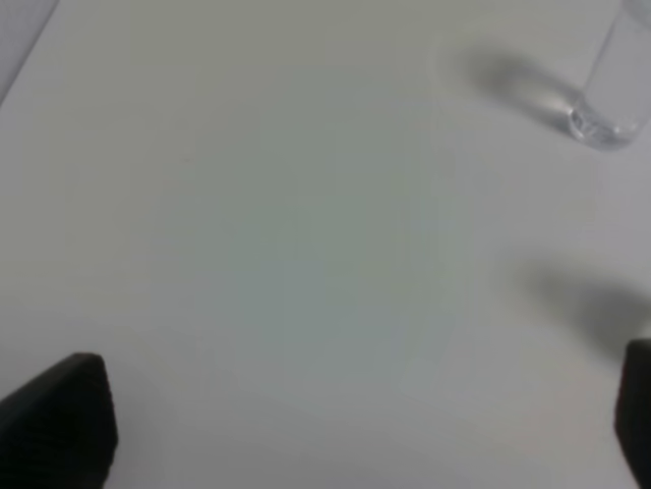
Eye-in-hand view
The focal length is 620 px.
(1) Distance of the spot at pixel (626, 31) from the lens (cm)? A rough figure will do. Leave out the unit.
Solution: 41
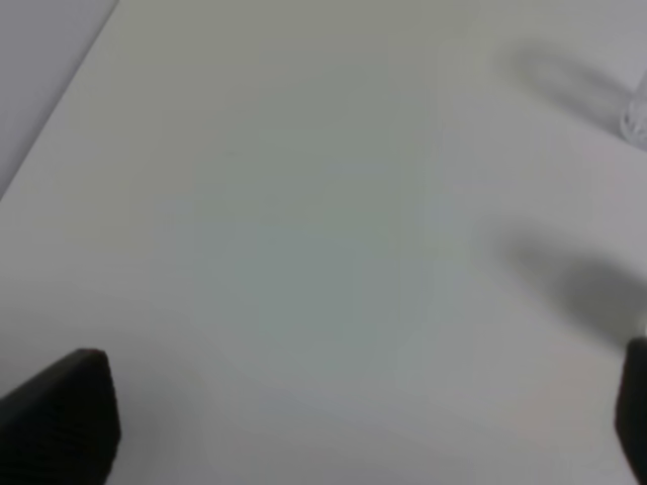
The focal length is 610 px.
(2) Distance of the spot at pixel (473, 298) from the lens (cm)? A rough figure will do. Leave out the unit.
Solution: 39
